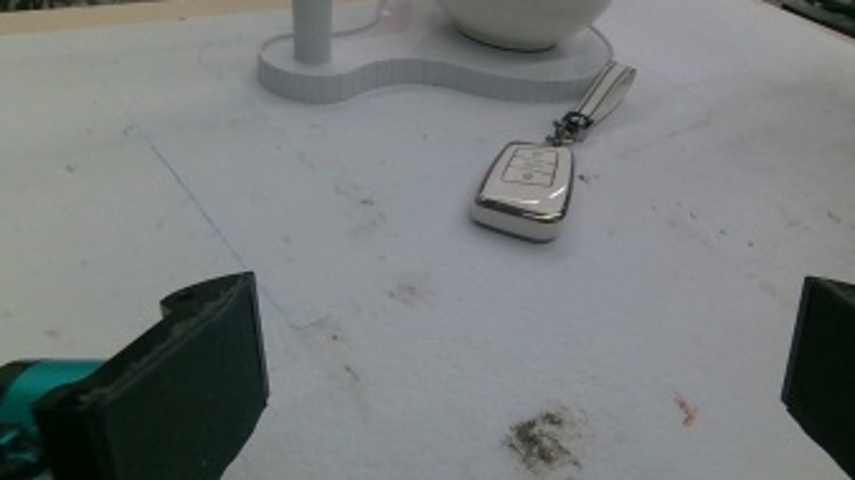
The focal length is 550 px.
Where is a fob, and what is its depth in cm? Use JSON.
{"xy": [528, 189], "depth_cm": 23.9}
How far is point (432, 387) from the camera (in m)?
0.175
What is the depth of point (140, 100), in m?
0.268
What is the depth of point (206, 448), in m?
0.074
